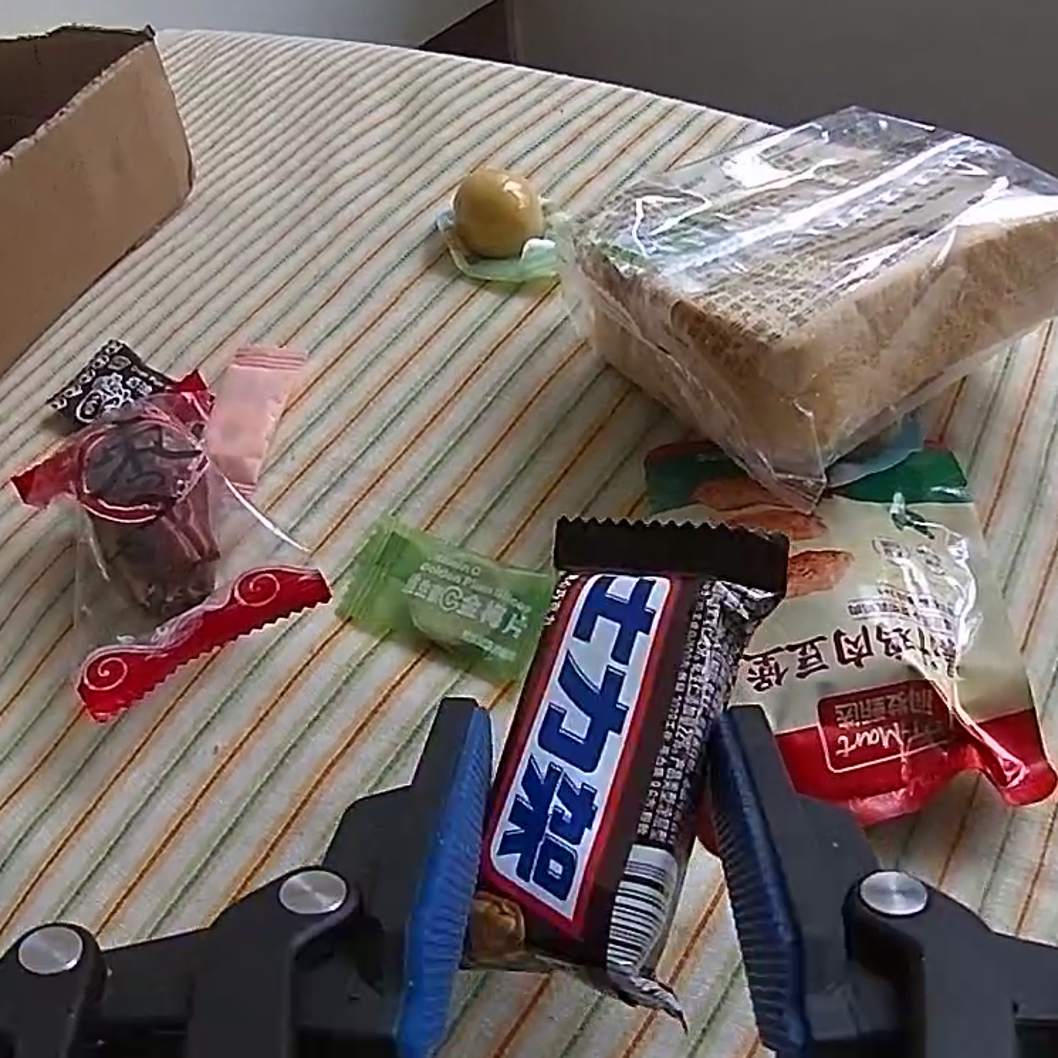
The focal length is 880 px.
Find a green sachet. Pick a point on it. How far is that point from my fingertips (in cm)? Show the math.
Where the fingertips would meet: at (597, 746), depth ~ 12.9 cm
Green sachet: at (413, 585), depth ~ 17.9 cm
Forward = object depth - fingertip depth = 17.9 - 12.9 = 5.0 cm
Right of the fingertips ~ -3.8 cm
Down from the fingertips ~ -2.0 cm
Total distance = sqrt(forward**2 + right**2 + down**2) = sqrt(5.0**2 + (-3.8)**2 + (-2.0)**2) = 6.6 cm
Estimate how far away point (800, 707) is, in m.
0.153
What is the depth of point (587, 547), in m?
0.141
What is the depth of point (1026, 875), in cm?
14.1
